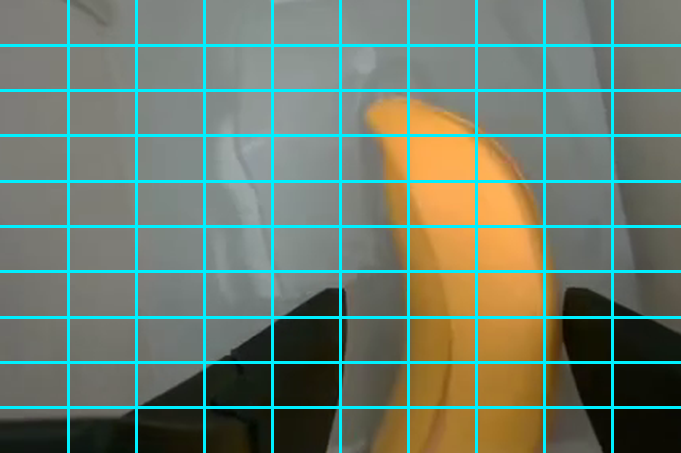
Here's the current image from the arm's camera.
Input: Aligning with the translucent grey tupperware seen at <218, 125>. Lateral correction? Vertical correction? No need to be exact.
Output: 0.06 meters left / 0.04 meters up
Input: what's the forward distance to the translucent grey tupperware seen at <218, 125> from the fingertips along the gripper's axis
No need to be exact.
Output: 0.03 meters
